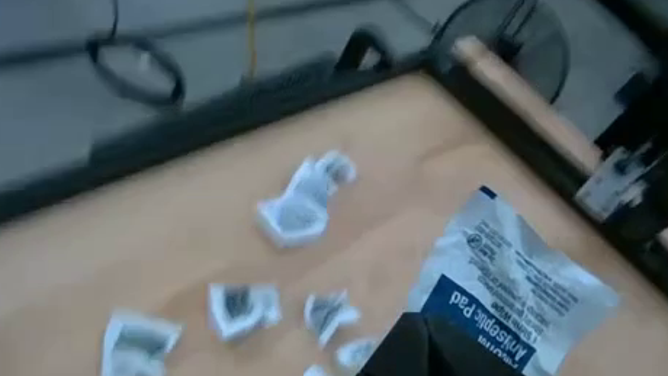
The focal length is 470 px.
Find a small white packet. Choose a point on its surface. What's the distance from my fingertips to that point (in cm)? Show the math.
Where the fingertips would meet: at (420, 329), depth: about 11.0 cm
Small white packet: at (330, 312), depth: about 39.1 cm
Ahead = object depth - fingertip depth = 39.1 - 11.0 = 28.1 cm
Right of the fingertips: about -4.9 cm
Down from the fingertips: about 3.6 cm
Distance = sqrt(ahead^2 + right^2 + down^2) = sqrt(28.1^2 + (-4.9)^2 + 3.6^2) = 28.8 cm
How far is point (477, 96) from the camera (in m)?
0.67
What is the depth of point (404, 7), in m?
2.62
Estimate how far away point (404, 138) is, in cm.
57.4
